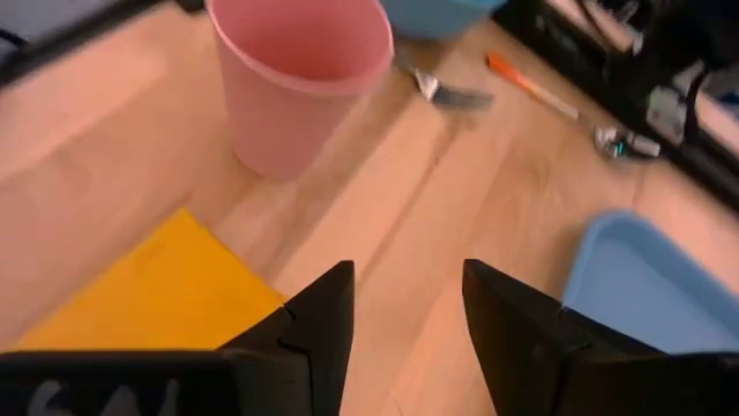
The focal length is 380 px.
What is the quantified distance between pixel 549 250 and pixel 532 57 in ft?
0.727

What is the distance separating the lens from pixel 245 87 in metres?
0.157

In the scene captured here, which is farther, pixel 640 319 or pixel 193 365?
pixel 640 319

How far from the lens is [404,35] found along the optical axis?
12.74 inches

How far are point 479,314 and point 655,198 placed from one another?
399 mm

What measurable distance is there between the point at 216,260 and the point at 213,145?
0.081 metres

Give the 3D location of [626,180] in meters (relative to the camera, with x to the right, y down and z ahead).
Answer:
(0.261, -0.030, 0.378)

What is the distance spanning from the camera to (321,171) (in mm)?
257

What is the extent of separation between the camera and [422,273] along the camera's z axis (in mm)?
255

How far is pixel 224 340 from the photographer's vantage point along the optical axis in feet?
0.613

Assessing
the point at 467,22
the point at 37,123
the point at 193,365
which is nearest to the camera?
the point at 193,365

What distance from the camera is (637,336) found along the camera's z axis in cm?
29.9

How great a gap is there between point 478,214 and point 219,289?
0.636 feet

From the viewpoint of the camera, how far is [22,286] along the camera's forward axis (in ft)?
0.579

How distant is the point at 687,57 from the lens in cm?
34.6

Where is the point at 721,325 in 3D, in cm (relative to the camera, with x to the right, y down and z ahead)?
(31.9, 10.5, 33.8)

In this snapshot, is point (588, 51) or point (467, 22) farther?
point (588, 51)
